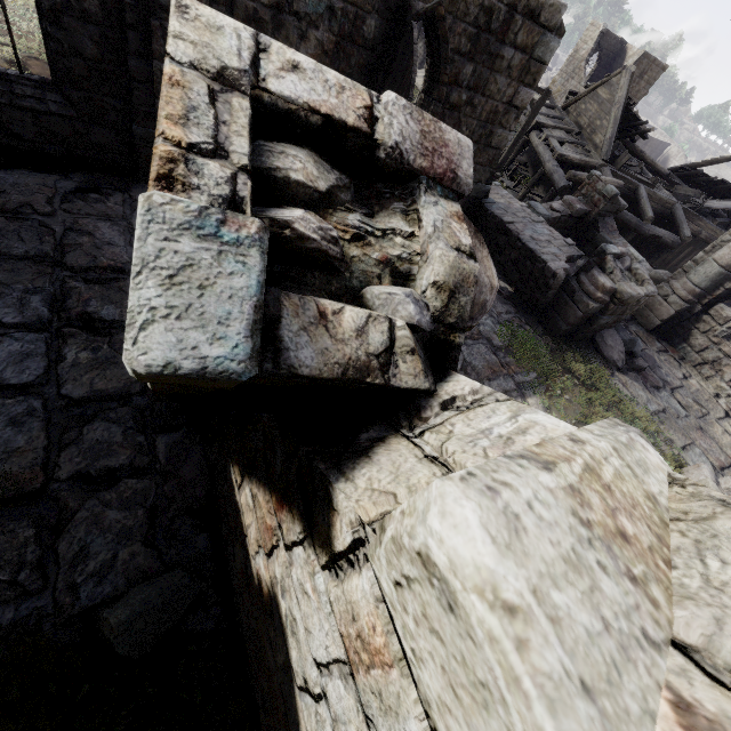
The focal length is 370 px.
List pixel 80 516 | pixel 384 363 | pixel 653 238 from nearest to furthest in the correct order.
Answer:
pixel 384 363, pixel 80 516, pixel 653 238

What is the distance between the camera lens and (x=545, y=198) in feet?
56.2

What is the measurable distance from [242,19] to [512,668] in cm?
830

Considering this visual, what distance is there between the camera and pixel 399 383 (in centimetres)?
137

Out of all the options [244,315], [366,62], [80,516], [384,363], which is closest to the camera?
[244,315]

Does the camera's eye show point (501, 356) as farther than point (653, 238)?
No

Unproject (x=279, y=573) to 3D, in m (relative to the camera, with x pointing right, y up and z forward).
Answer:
(-0.46, -1.12, 1.97)

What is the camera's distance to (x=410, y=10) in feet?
21.6

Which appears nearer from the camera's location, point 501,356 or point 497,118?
point 501,356

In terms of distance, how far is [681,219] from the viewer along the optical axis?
17922mm

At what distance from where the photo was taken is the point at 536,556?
69 cm

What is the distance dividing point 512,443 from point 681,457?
10085mm

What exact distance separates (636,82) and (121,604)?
51134mm

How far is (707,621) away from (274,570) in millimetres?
1893

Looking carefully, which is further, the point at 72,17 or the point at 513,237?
the point at 513,237

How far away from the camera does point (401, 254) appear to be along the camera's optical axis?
1608 millimetres

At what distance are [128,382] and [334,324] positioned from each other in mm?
4560

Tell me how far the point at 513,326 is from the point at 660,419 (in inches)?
172

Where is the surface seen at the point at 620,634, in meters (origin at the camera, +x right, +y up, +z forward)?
(0.46, -0.49, 0.66)

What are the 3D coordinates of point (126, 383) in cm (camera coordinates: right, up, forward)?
(-307, -23, 469)

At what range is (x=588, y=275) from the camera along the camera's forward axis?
8695 millimetres

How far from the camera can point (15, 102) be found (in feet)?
18.6

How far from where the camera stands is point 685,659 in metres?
0.67
